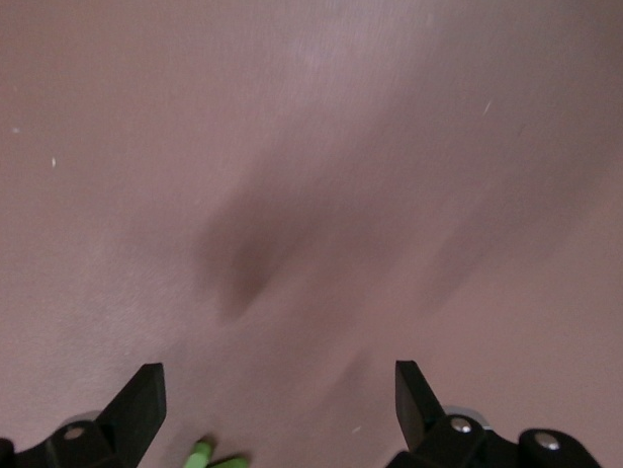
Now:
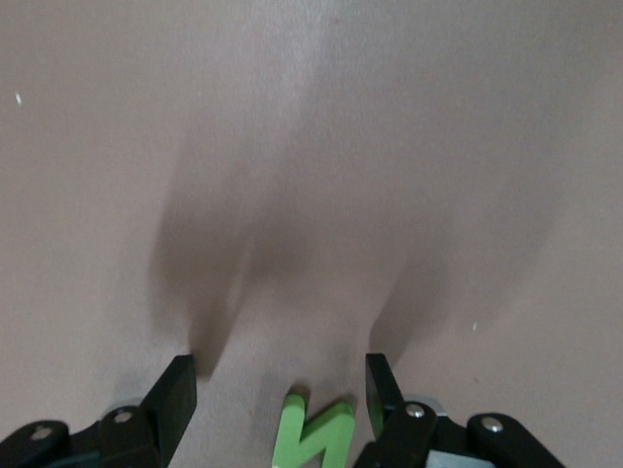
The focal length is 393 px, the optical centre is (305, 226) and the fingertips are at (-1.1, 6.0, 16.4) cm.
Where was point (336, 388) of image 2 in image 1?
[238, 445]
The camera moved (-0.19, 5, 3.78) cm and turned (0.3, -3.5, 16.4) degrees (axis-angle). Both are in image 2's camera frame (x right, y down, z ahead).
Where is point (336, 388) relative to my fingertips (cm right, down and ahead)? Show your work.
Same point in image 1: (238, 445)
Lens distortion: small
With the camera's turn undone = (238, 445) rotated by (-0.3, 3.5, -16.4) degrees = (327, 453)
Shift in y = 453 − 388 = 65 px
Pixels from centre = 453 − 226 = 227 px
Depth = (focal length × move down − pixels from centre × move ahead) ÷ shift = (393 × 5 − 227 × 3.78) ÷ 65 = (1965 − 858.06) ÷ 65 = 1106.94 ÷ 65 = 17.0 cm
Right of the camera = (x − centre x) × depth ÷ focal length = (336 − 305) × 17.0 ÷ 393 = 1.3 cm
Down from the camera = (y − centre y) × depth ÷ focal length = (388 − 226) × 17.0 ÷ 393 = 7.0 cm
Offset = (right, down, depth) − fingertips = (1.3, 7.0, 17.0) − (-1.1, 6.0, 16.4) = (2.4, 1.0, 0.6) cm
Is that point where the fingertips would close? maybe
